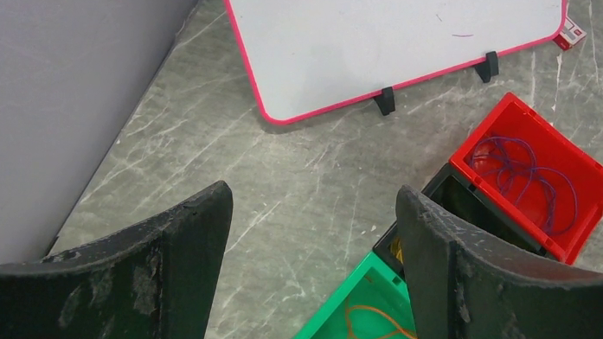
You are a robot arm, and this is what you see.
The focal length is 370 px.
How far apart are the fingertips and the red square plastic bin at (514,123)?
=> 36.1 centimeters
